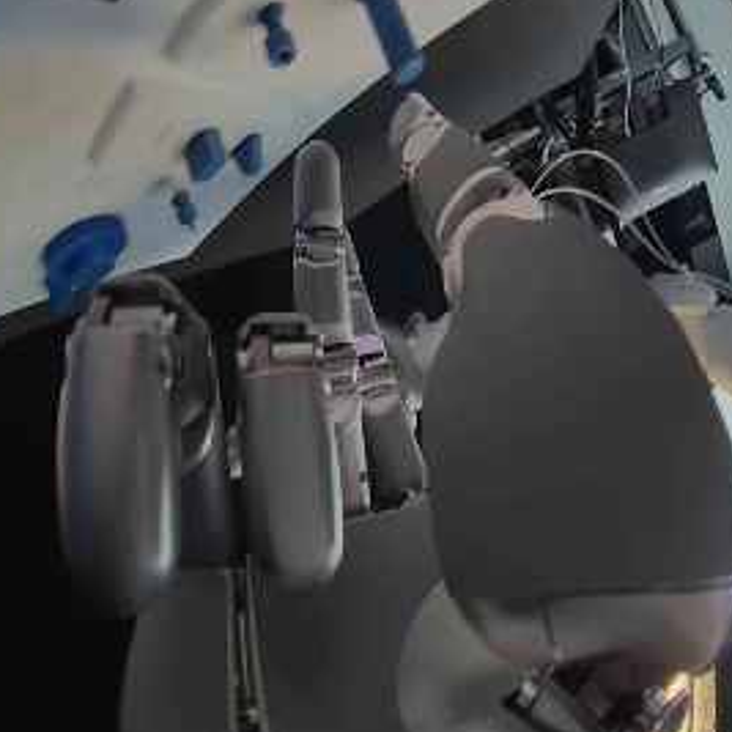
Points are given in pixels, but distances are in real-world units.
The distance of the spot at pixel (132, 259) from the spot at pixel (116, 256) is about 85 millimetres.
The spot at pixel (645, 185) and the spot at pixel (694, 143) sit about 270 millimetres from each other.
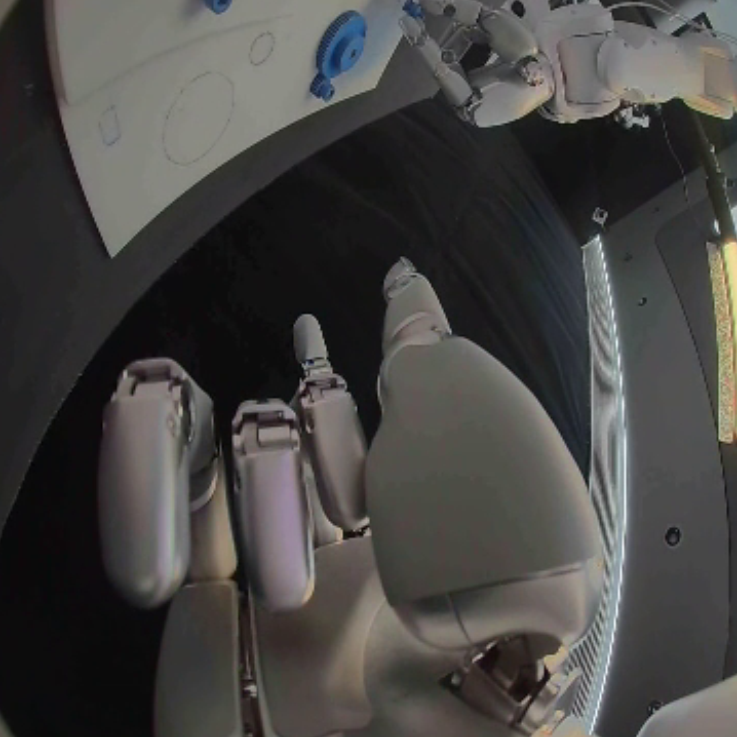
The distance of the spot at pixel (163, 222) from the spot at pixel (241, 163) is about 94 millimetres.
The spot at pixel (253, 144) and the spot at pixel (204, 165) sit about 64 millimetres from each other.
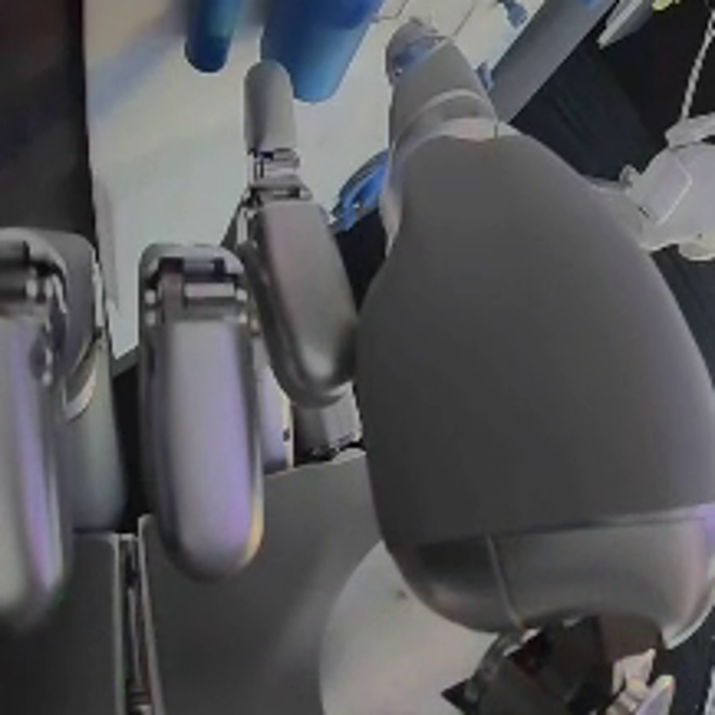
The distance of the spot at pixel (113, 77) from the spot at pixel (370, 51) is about 136 millimetres.
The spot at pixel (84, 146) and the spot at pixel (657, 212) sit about 404 millimetres from each other.
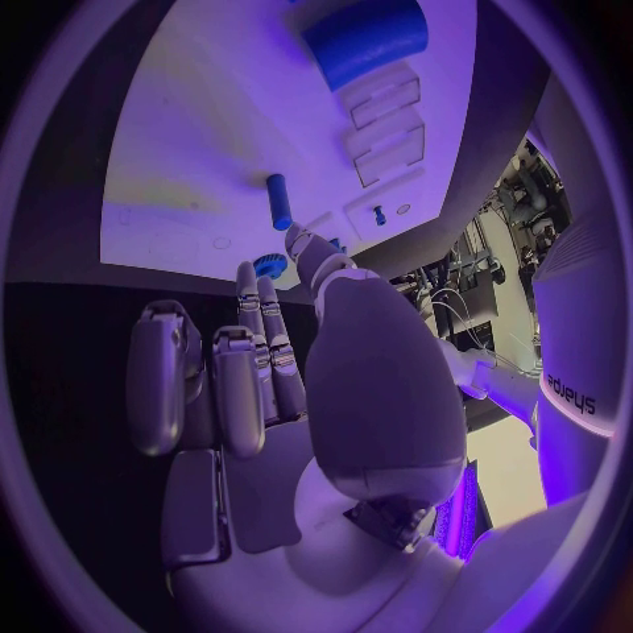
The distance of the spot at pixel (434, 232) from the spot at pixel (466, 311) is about 1344 millimetres.
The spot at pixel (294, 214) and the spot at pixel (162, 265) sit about 185 millimetres from each other.
